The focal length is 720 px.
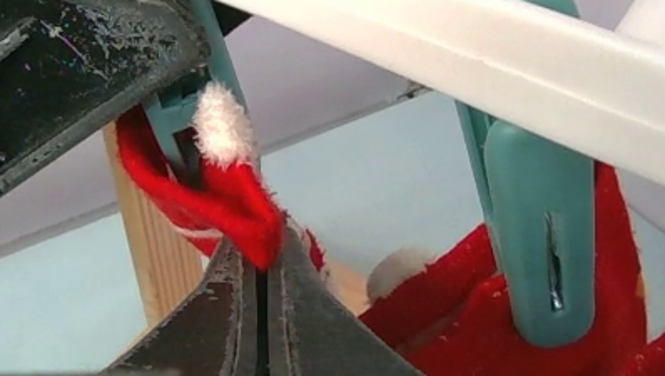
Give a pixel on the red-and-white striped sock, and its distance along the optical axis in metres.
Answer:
(211, 196), 0.130 metres

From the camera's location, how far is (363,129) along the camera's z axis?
771 millimetres

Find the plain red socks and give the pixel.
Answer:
[450,301]

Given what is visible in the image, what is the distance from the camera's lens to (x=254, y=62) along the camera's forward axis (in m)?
0.75

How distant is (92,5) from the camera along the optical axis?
0.13 m

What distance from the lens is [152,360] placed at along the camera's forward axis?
0.08m

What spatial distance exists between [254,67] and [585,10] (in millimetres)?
326

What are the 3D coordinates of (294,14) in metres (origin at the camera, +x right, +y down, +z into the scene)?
(-0.006, -0.027, 0.112)

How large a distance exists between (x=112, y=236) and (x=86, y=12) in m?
0.56

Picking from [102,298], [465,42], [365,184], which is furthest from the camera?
[365,184]

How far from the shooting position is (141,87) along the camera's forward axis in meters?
0.14

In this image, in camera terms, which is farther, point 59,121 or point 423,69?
point 59,121

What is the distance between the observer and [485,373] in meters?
0.15

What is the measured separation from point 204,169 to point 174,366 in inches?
2.41

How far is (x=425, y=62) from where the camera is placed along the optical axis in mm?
105

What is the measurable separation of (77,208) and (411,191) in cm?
34.3

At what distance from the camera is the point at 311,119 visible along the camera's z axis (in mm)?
839

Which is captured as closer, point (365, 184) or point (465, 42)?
point (465, 42)

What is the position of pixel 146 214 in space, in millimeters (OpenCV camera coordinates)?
(-112, 16, 423)
